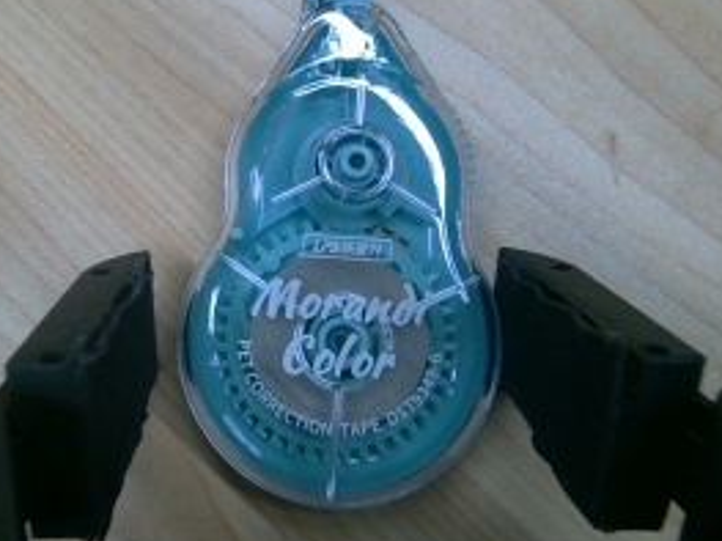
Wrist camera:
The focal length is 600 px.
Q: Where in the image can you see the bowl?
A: not in this picture
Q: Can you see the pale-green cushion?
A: no
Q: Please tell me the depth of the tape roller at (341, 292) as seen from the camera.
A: 8 cm
